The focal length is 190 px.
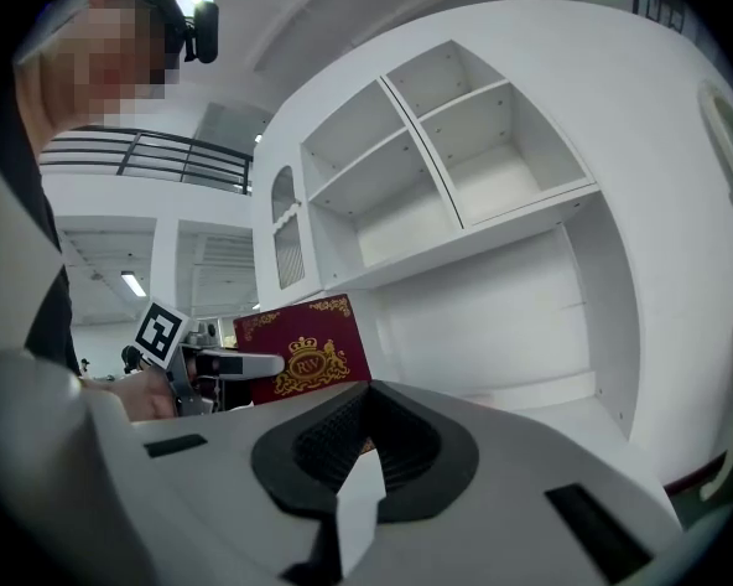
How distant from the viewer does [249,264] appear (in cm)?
302.5

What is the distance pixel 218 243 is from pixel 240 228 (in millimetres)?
620

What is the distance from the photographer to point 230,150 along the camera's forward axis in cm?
185.2

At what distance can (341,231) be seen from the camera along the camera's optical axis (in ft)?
2.294

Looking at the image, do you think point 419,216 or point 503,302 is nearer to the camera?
point 503,302

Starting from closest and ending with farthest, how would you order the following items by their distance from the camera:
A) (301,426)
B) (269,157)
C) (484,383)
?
(301,426)
(484,383)
(269,157)

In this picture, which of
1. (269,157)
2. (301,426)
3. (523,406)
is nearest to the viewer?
(301,426)

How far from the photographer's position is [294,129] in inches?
49.40

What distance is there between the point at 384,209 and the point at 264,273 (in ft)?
4.199

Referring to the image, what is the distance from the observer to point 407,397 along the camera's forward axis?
3.44 inches

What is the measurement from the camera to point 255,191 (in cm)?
177.4

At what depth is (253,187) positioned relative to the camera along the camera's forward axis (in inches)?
73.05

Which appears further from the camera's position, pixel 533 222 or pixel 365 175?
pixel 365 175

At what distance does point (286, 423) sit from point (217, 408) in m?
0.230

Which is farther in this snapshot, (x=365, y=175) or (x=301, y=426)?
(x=365, y=175)

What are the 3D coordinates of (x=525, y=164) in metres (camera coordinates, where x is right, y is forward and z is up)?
(0.487, 0.394, 0.395)

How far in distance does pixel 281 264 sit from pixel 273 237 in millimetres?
142

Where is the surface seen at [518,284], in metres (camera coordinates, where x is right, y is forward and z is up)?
(0.462, 0.475, 0.025)

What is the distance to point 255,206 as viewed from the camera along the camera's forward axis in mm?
1738

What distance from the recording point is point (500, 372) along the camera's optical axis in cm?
50.4

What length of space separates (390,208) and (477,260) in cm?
37.6

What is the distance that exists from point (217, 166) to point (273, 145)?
98.2 cm

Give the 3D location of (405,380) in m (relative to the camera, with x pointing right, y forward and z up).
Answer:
(0.158, 0.717, -0.361)
